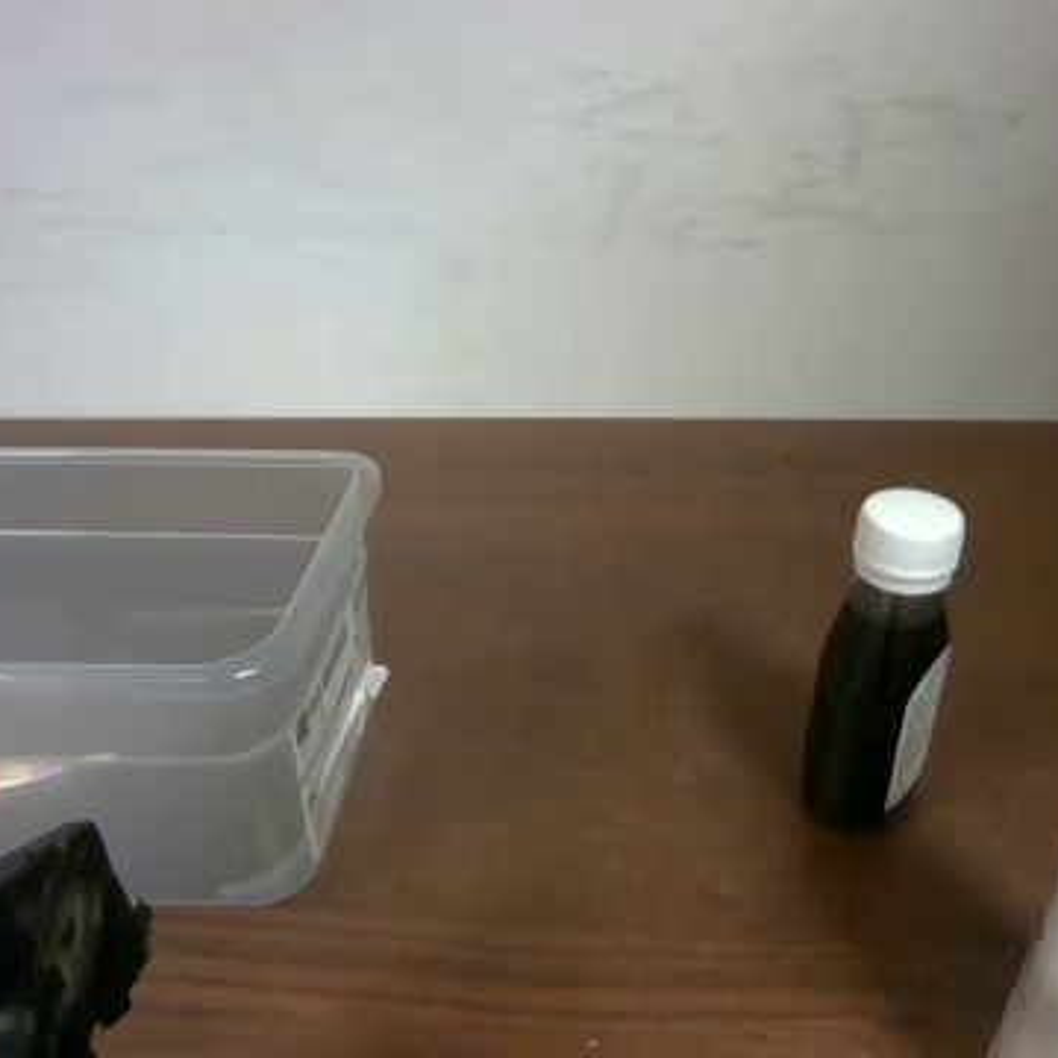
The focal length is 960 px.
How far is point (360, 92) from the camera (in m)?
0.54
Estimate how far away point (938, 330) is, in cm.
59.6
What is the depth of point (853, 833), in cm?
32.0
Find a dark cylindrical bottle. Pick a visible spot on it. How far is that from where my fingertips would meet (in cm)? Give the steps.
Where the fingertips would meet: pixel (568, 875), depth ~ 9.5 cm
Dark cylindrical bottle: pixel (889, 636), depth ~ 28.6 cm
Ahead = object depth - fingertip depth = 28.6 - 9.5 = 19.1 cm
Right of the fingertips ~ 9.6 cm
Down from the fingertips ~ -0.2 cm
Straight-line distance = sqrt(ahead**2 + right**2 + down**2) = sqrt(19.1**2 + 9.6**2 + (-0.2)**2) = 21.4 cm
